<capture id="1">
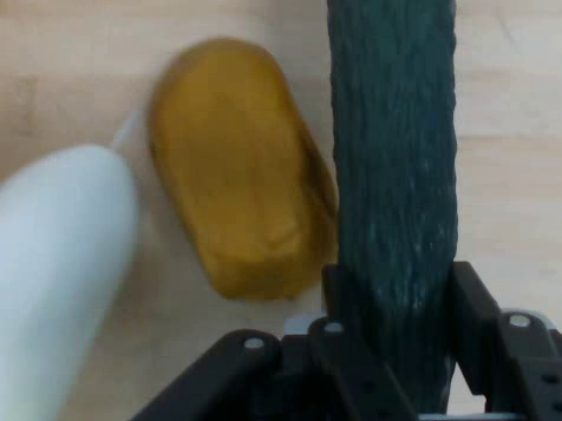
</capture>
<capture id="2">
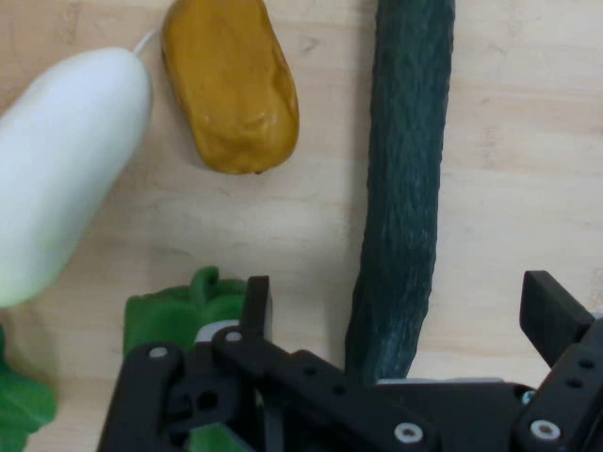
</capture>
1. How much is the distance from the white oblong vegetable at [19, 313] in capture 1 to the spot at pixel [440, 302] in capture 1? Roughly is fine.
That's roughly 13 centimetres.
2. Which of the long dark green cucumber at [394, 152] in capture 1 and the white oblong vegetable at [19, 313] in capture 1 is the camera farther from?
The white oblong vegetable.
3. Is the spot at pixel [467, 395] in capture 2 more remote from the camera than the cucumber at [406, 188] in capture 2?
No
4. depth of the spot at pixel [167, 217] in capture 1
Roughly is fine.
Looks like 28 centimetres.
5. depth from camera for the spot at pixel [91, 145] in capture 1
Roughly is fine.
Around 25 centimetres.
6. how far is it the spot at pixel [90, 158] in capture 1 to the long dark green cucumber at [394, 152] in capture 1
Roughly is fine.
That's roughly 11 centimetres.
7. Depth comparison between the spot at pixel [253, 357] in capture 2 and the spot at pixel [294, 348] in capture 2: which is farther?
That's the spot at pixel [294, 348] in capture 2.
